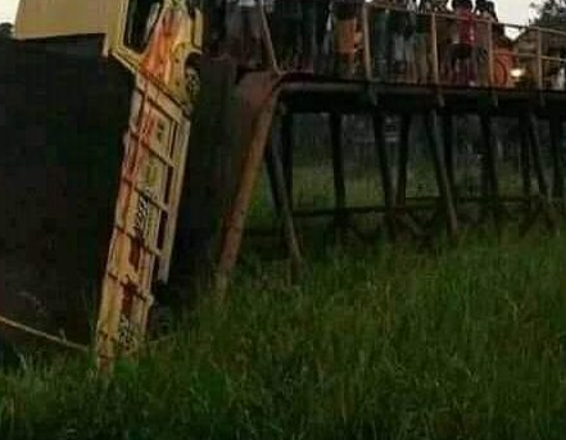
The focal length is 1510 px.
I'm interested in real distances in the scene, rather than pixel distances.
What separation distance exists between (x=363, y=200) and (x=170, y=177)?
42.2 ft

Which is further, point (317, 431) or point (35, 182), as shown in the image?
point (35, 182)

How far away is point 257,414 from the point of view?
10438mm

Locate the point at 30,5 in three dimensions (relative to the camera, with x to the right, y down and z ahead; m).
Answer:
(-2.51, -2.13, 14.95)

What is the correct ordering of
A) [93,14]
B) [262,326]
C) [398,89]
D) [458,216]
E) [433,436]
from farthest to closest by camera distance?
[458,216] → [398,89] → [93,14] → [262,326] → [433,436]

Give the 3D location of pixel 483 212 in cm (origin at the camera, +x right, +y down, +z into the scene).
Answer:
(272, -10, 2049)

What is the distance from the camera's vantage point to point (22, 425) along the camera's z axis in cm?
1092

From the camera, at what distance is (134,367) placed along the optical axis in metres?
11.1

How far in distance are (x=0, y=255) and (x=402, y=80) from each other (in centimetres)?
651

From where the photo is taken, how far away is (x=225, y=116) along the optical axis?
565 inches

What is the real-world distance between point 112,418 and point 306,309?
2.18m

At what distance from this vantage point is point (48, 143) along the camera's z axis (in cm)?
1278

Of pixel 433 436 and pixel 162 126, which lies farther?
pixel 162 126

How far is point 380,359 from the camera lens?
10.9 meters

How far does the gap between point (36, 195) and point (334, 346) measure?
302cm

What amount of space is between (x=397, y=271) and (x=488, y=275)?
3.00ft

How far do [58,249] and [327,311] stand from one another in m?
2.34

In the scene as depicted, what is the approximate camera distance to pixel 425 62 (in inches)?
699

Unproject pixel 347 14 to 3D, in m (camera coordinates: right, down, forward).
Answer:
(0.69, -2.20, 16.16)

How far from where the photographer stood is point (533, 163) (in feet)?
71.4

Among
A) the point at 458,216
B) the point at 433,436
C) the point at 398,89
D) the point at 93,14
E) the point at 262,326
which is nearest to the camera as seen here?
the point at 433,436

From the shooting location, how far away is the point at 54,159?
12731 millimetres

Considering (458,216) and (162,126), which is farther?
(458,216)
